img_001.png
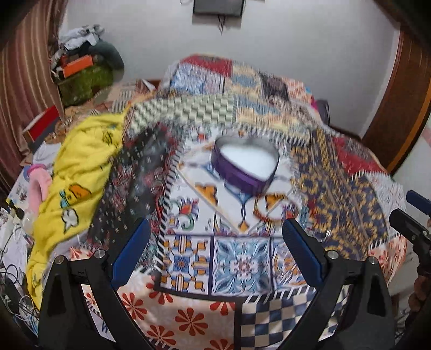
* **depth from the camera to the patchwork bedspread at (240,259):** 16 cm
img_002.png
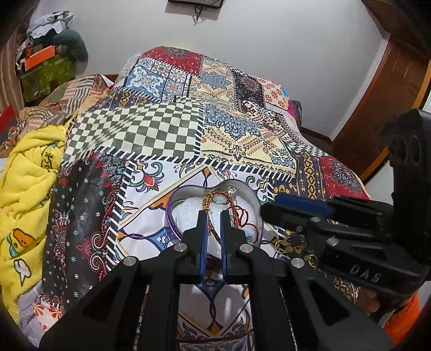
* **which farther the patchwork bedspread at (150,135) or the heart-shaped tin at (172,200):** the patchwork bedspread
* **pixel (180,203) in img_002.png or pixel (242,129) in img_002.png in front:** pixel (180,203) in img_002.png
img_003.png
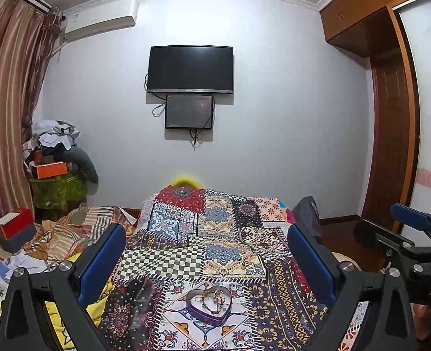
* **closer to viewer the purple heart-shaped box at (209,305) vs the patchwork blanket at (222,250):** the purple heart-shaped box
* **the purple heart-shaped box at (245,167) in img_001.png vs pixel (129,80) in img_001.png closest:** the purple heart-shaped box at (245,167) in img_001.png
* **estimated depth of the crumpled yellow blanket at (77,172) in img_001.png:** 29 cm
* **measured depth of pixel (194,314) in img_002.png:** 11 cm
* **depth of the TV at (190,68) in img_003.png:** 144 cm
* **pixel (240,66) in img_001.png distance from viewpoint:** 71 cm
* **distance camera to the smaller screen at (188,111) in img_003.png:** 152 cm
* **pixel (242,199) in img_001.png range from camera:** 21 cm
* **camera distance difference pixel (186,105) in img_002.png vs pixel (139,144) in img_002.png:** 8 cm
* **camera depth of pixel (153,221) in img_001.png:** 20 cm
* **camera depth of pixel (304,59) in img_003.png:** 153 cm
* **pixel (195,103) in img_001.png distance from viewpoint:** 34 cm
